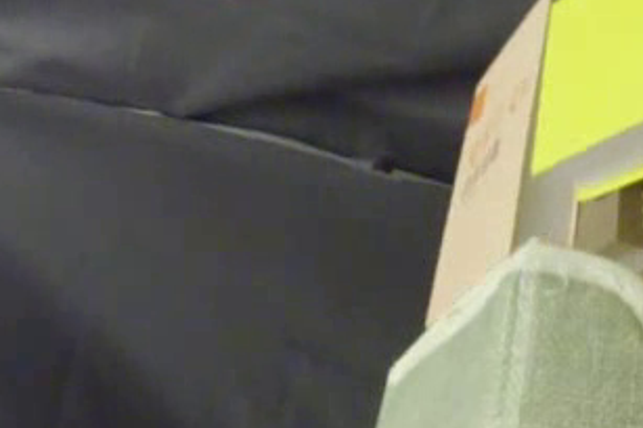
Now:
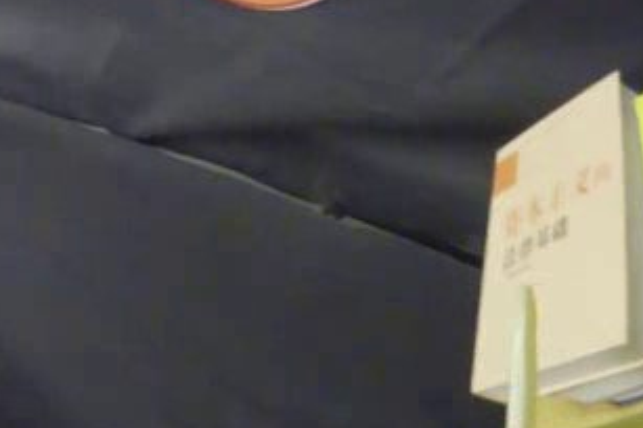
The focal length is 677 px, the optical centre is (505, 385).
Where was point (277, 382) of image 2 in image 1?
[334, 333]
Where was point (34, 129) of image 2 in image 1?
[93, 120]
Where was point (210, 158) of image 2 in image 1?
[255, 127]
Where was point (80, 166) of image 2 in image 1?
[138, 148]
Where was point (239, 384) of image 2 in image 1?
[298, 336]
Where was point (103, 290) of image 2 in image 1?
[167, 257]
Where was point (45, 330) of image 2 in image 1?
[117, 296]
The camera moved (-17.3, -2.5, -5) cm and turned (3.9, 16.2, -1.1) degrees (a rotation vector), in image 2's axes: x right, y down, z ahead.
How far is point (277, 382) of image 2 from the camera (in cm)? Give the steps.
Same point in image 1: (334, 333)
Lens distortion: too large to triangulate
Estimated depth ≈ 84.1 cm
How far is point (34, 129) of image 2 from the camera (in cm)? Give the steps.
Same point in image 1: (93, 120)
Lens distortion: too large to triangulate
Estimated depth ≈ 64.6 cm
